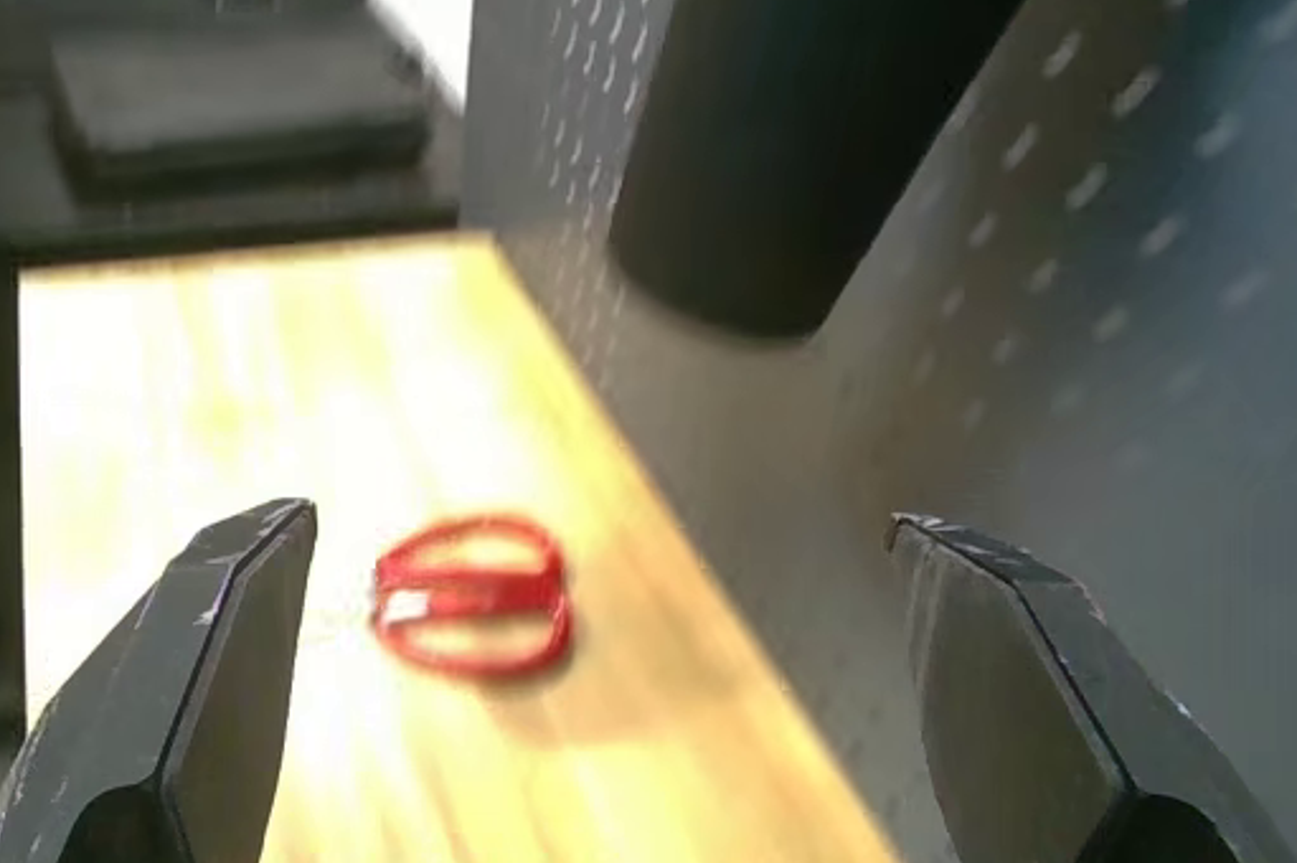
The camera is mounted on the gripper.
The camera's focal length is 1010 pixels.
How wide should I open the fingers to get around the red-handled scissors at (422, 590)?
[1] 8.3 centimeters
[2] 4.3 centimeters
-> 1
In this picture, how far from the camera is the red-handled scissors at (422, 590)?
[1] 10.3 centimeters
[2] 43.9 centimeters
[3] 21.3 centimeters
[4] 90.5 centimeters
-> 2
